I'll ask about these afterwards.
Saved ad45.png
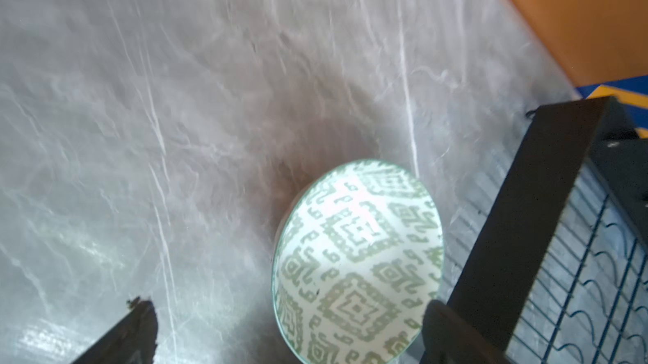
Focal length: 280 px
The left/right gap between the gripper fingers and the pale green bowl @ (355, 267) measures 5.0 cm to the right.
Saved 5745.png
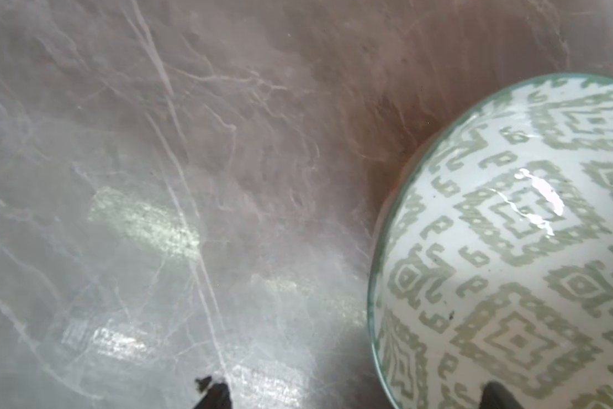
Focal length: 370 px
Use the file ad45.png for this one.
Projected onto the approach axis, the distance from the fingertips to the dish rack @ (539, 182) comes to 14.0 cm.
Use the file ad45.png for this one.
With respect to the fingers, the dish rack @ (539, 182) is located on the right.
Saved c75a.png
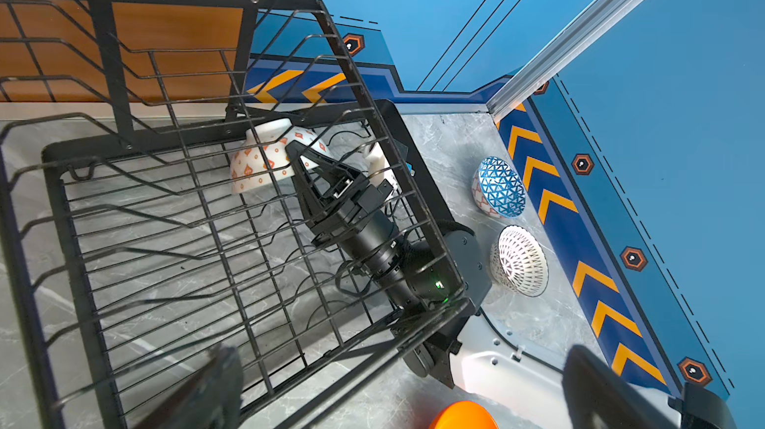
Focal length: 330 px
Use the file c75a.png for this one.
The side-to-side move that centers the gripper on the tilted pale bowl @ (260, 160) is 14.9 cm to the left.
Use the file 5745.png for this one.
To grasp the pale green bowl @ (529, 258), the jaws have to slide right.
